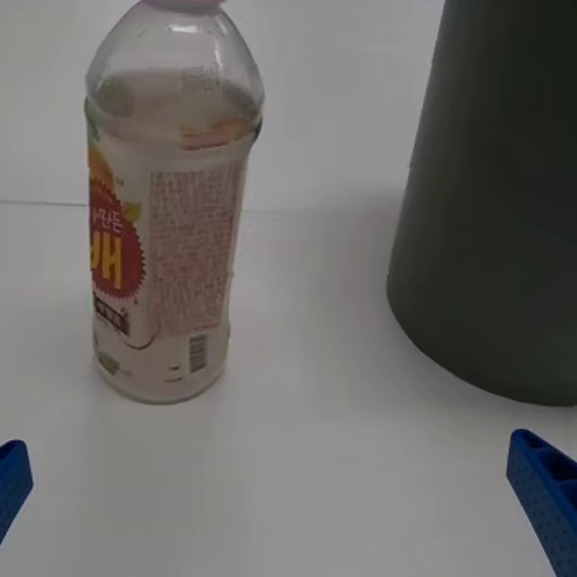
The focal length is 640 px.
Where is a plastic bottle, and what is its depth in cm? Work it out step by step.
Location: (166, 164)
Edges: (88, 148), (248, 160)
Size in the image = sqrt((248 - 88)^2 + (160 - 148)^2) = 160 px
Real size: about 6.1 cm
Distance = focal length * real size / size in the image = 640 * 6.1 / 160 = 24.4 cm
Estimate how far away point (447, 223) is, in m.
0.32
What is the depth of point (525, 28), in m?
0.25
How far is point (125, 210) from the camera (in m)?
0.25
